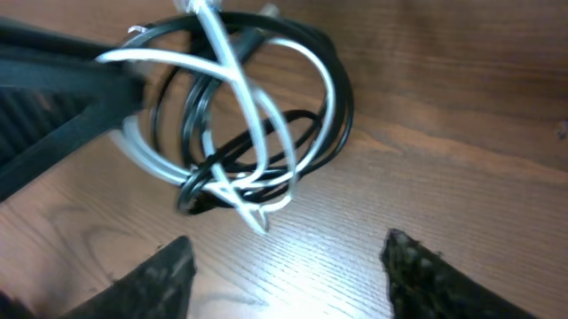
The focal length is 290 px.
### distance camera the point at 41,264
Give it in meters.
0.446 meters

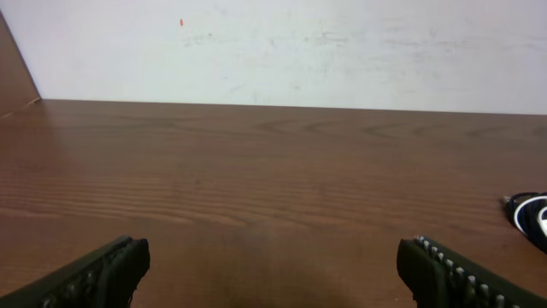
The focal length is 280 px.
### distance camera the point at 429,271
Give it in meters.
0.081 meters

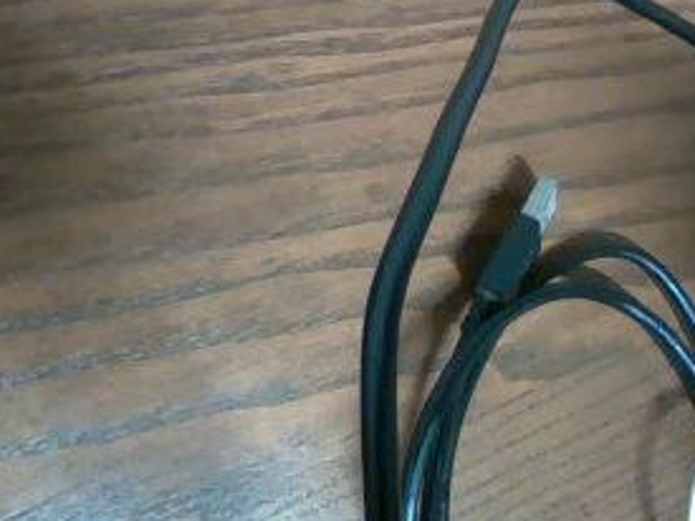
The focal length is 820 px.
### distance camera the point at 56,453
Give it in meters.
0.161 meters

